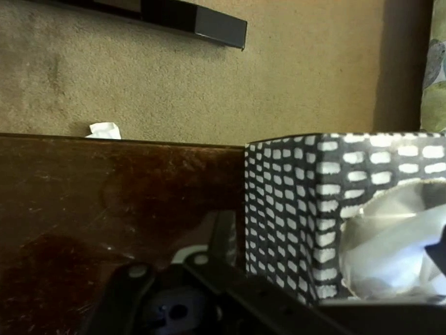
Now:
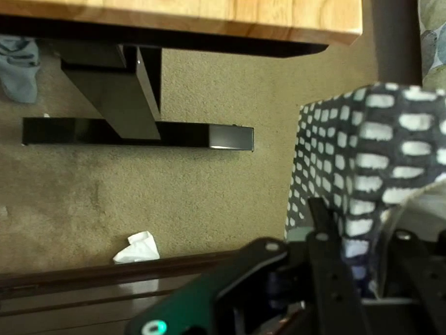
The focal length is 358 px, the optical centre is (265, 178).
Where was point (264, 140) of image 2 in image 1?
[255, 44]
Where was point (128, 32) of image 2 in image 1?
out of view
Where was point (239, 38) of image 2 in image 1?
out of view
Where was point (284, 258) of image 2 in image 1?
on the gripper
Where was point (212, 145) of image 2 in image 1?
[198, 32]
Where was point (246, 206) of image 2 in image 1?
[226, 114]
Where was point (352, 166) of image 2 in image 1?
moved
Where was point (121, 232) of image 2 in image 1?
[82, 119]
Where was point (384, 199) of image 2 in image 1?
moved
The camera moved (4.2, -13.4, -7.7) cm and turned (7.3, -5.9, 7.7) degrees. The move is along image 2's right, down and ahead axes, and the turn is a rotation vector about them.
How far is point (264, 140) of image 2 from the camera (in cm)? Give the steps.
Match in image 1: (255, 44)
Lens distortion: small
Without the rotation = (255, 44) rotated by (-7.3, 5.9, -7.7) degrees = (277, 94)
Parallax in y = 94 - 140 = -46 px
Pixels from centre = 94 - 178 = -84 px
Depth = (focal length × move down - pixels from centre × move ahead) / parallax = (358 × (-13.4) - (-84) × (-7.7)) / (-46) = (-4797.2 - 646.8) / (-46) = -5444 / (-46) = 118.3 cm
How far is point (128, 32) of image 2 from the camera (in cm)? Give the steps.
Match in image 1: out of view, so can't triangulate
Depth by eye ≈ 37.2 cm
